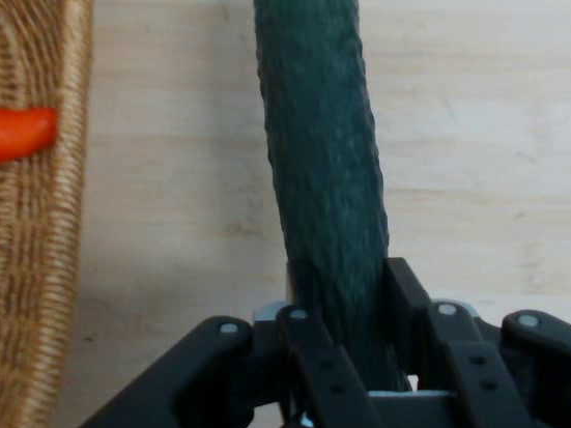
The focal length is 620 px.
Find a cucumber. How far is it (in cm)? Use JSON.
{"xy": [320, 161], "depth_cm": 19.3}
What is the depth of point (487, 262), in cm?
29.0
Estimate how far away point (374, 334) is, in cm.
18.5
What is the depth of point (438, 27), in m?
0.322
